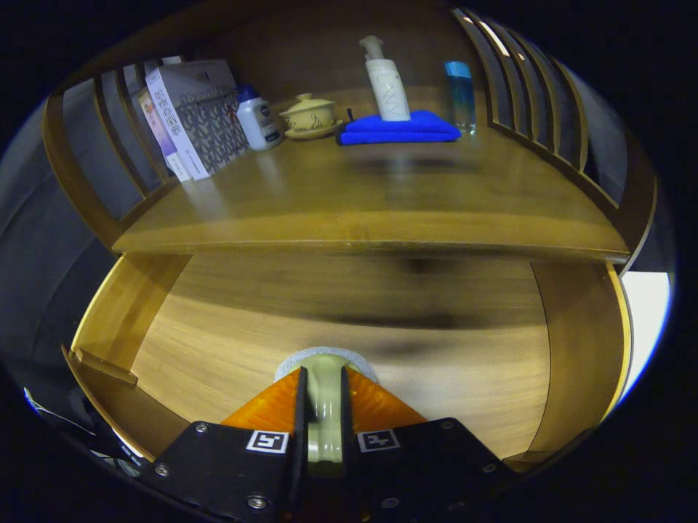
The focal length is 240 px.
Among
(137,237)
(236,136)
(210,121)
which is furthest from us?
(236,136)

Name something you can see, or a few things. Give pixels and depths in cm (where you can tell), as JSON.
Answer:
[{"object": "pale cup", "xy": [323, 378]}, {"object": "table", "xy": [373, 196], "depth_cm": 14.8}, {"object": "blue cloth", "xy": [400, 128], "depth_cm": 22.5}]

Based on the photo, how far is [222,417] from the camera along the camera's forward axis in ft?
0.48

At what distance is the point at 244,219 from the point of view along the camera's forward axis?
0.515ft

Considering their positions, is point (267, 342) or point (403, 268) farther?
point (403, 268)

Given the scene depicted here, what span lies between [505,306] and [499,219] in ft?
0.40

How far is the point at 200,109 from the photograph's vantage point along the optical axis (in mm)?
215

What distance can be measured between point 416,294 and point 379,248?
11.5cm

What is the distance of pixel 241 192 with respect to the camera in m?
0.20

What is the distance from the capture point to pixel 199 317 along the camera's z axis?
0.769 ft

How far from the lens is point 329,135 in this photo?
29.1 cm

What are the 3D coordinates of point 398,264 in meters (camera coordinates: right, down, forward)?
(0.051, 0.004, 0.243)

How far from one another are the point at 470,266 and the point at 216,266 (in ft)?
1.03

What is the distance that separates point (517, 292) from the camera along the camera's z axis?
19.4cm

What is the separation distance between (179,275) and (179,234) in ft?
0.59

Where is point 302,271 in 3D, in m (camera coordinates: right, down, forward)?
(-0.051, 0.012, 0.257)

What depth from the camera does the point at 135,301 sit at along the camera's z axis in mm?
218

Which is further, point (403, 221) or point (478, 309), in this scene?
point (478, 309)
